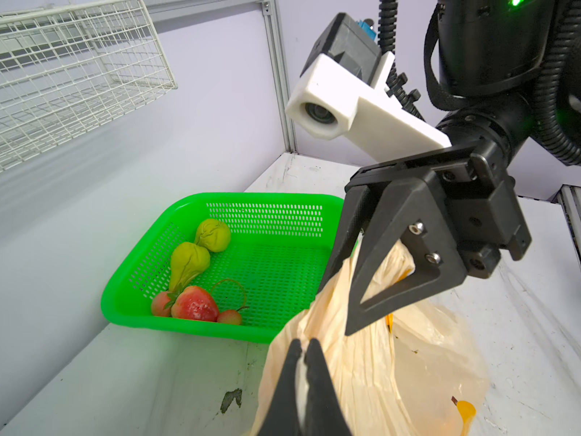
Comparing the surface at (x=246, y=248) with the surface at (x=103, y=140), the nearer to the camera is the surface at (x=103, y=140).
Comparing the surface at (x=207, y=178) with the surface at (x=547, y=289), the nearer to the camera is the surface at (x=547, y=289).
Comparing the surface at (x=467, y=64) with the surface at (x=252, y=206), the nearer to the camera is the surface at (x=467, y=64).
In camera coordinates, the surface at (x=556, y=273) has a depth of 388 mm.
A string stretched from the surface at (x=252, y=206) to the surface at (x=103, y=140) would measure 256 mm.
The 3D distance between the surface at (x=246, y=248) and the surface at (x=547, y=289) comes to 538 mm.
